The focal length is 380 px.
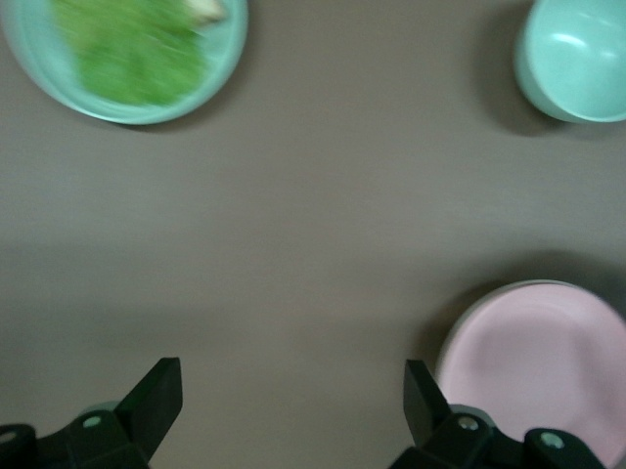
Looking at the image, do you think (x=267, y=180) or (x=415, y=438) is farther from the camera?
(x=267, y=180)

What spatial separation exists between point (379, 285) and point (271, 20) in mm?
273

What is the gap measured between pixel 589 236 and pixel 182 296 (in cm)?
40.6

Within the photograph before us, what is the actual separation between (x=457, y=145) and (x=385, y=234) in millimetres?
112

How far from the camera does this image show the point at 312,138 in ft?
1.182

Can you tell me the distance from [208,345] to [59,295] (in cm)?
14.6

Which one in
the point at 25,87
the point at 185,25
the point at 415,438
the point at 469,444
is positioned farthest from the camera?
the point at 25,87

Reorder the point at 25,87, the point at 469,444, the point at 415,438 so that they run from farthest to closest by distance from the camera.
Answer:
the point at 25,87 > the point at 415,438 > the point at 469,444

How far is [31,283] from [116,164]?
0.136m

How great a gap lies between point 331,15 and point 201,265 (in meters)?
0.268

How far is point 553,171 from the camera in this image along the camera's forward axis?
0.375 metres

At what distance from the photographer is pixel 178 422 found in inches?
14.22

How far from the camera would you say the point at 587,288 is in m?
0.377

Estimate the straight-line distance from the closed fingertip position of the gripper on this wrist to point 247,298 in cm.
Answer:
20.5

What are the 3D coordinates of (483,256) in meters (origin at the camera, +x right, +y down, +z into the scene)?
(0.166, 0.018, 0.373)

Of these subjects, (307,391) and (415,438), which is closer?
(415,438)

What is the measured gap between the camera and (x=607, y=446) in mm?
356

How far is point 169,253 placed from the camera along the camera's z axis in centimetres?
35.6

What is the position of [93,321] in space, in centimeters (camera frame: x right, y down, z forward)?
(-20.9, 7.8, 35.3)

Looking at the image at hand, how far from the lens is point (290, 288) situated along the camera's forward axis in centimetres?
36.3

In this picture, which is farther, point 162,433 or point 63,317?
point 63,317

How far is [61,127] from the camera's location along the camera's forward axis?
13.64 inches

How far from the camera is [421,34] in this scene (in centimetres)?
36.4

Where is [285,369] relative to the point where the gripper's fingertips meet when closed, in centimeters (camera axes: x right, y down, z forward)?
(-2.0, 6.5, 20.1)

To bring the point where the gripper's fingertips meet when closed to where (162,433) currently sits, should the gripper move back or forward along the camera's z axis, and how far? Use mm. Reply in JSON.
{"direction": "back", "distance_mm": 31}

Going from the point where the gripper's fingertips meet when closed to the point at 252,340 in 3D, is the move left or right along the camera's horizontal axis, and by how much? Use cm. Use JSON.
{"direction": "left", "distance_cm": 5.0}

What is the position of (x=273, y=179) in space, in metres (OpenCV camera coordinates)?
(-0.040, -0.056, 0.359)
